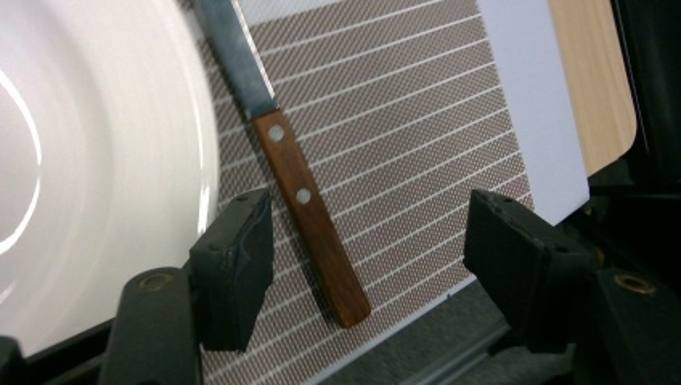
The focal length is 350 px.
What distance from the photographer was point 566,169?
211 mm

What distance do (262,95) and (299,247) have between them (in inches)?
2.62

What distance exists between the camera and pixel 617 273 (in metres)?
0.07

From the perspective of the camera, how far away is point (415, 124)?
17.1 cm

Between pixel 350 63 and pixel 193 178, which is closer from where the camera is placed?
pixel 193 178

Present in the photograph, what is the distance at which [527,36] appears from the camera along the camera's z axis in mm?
193

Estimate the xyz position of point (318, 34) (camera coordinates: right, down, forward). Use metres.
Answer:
(-0.009, -0.069, 0.151)

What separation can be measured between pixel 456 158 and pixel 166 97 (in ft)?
0.45

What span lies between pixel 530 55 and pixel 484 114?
0.05m

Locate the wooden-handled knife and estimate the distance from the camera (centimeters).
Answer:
(301, 193), 14.2 centimeters

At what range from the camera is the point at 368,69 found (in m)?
0.16

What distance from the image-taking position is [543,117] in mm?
201

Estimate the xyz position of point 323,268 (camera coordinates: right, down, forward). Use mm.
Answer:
(-6, 32, 147)

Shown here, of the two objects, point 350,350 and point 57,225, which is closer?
point 57,225

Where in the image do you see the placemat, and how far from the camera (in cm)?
[402, 121], 16.8 cm

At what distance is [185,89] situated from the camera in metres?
0.10

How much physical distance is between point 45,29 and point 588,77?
0.994ft

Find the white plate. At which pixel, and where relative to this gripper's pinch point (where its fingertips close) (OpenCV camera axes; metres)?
(87, 161), offset (-0.089, -0.018, -0.002)

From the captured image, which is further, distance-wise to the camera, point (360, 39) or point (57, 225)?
point (360, 39)

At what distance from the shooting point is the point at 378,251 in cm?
16.8
